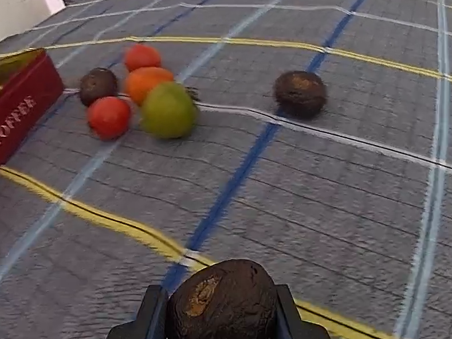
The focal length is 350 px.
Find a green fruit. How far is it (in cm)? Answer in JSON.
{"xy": [169, 109], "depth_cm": 20.8}
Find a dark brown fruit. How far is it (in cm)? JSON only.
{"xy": [220, 313], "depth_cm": 10.0}
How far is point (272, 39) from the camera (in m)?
0.304
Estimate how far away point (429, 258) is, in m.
0.138
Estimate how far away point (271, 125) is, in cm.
21.8
